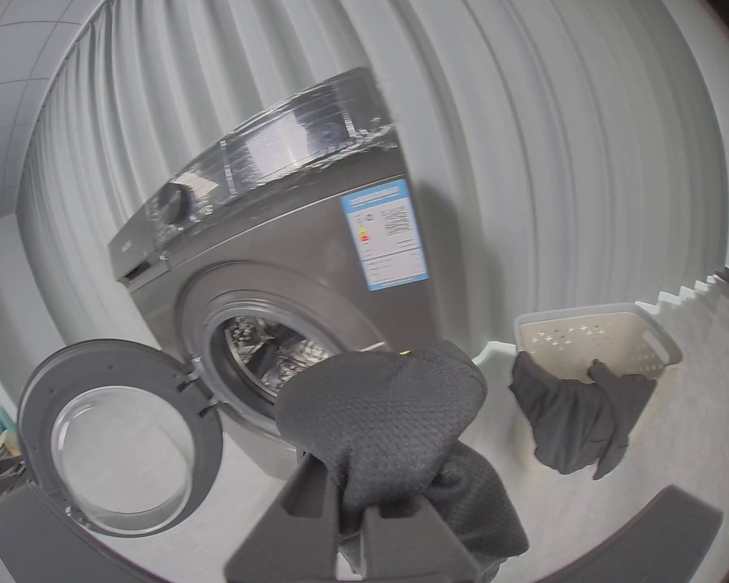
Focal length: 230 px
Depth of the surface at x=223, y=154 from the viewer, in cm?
22.9cm.
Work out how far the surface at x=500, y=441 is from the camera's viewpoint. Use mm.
561mm.
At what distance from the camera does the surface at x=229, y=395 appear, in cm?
43.2cm.
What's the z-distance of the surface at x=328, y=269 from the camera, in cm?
27.2cm.
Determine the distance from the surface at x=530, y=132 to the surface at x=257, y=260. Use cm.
91.9cm.
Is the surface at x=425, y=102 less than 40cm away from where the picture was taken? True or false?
False.
